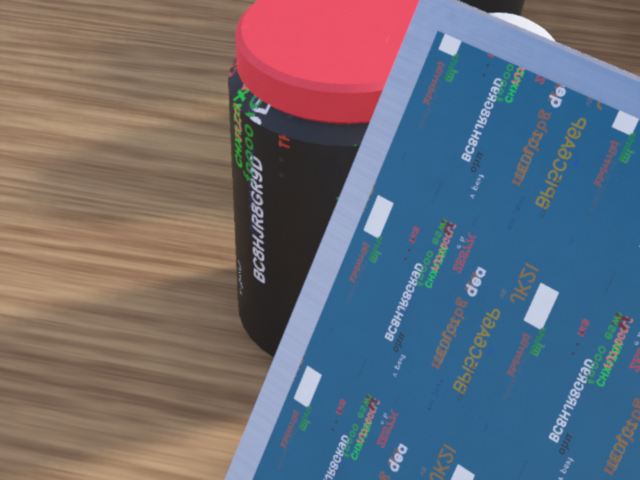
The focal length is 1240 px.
The camera is separated from point (599, 376) by 11.9 inches.
The z-distance from the camera to point (300, 63) is 15.6 inches.
In camera coordinates, point (217, 81) has a depth of 24.7 inches.
The camera sees point (316, 223) at a depth of 16.5 inches.
Point (382, 39) appears at a camera distance of 16.1 inches.
